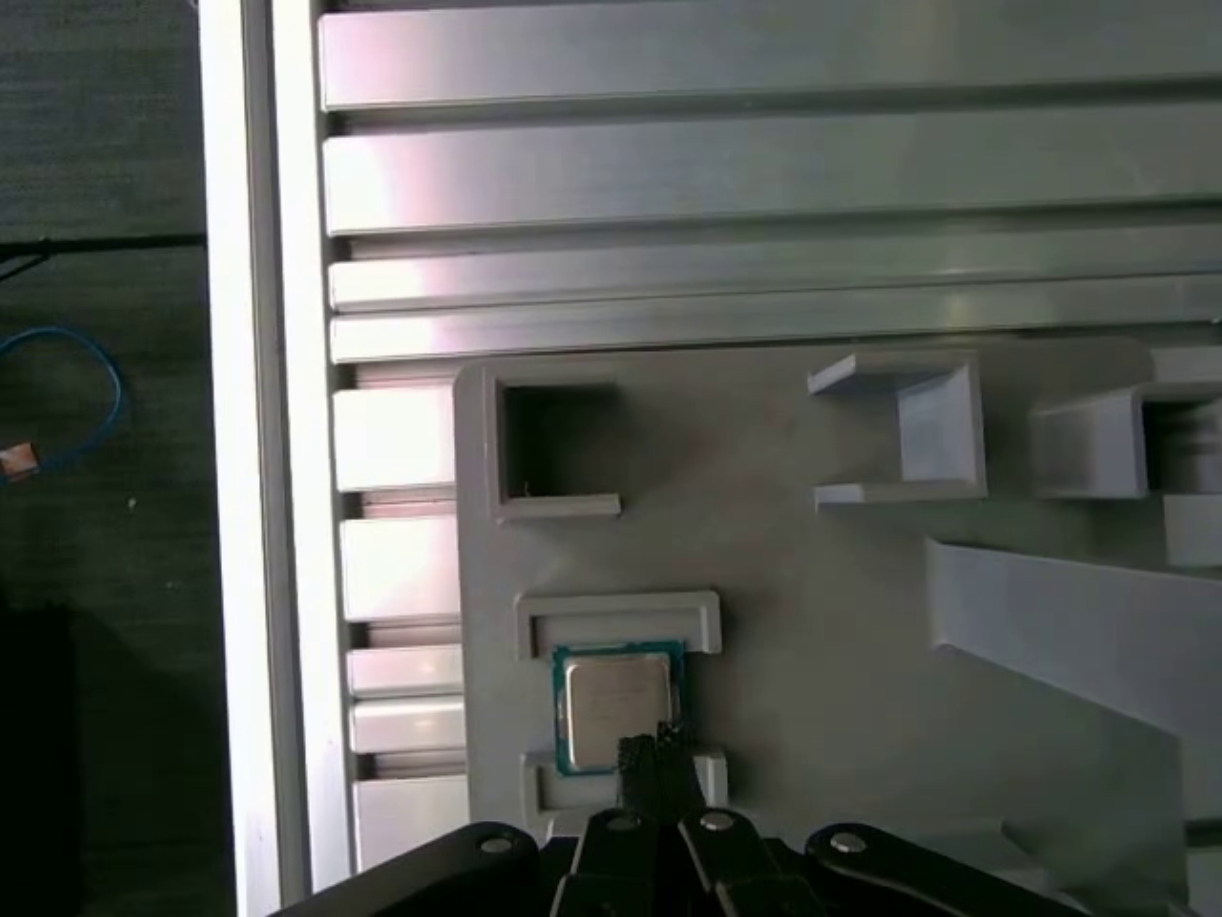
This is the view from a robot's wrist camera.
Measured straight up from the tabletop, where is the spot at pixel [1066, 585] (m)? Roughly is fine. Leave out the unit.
0.07
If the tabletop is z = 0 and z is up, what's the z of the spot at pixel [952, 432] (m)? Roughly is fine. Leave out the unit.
0.04
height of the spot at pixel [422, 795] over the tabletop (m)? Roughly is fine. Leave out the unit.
0.00
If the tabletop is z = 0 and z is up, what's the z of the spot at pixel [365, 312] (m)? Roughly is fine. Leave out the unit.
0.00
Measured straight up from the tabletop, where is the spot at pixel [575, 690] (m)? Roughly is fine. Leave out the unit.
0.02
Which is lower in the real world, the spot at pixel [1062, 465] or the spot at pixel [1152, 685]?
spot at pixel [1062, 465]
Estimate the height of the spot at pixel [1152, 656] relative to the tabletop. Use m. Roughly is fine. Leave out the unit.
0.10
